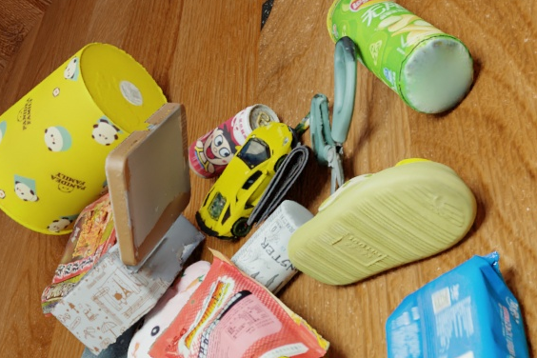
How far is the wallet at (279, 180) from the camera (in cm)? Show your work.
Opposite edges: (305, 145), (251, 226)
True span ≈ 10.1 cm
Span in the image = √((305 - 251)² + (226 - 145)²) = 97 px
Focal length ≈ 870 px
Distance from the camera = focal length × true span / span in the image = 870 × 10.1 / 97 = 90.6 cm
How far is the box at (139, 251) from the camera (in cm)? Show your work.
Opposite edges: (182, 104), (93, 351)
True span ≈ 30.4 cm
Span in the image = √((182 - 93)² + (351 - 104)²) = 263 px
Distance from the camera = focal length × true span / span in the image = 870 × 30.4 / 263 = 100.6 cm
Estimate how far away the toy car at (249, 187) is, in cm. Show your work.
Opposite edges: (305, 121), (224, 239)
True span ≈ 16.5 cm
Span in the image = √((305 - 224)² + (239 - 121)²) = 143 px
Distance from the camera = focal length × true span / span in the image = 870 × 16.5 / 143 = 100.4 cm
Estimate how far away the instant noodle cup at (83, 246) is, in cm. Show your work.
Opposite edges: (109, 194), (45, 314)
True span ≈ 19.4 cm
Span in the image = √((109 - 45)² + (314 - 194)²) = 136 px
Distance from the camera = focal length × true span / span in the image = 870 × 19.4 / 136 = 124.1 cm
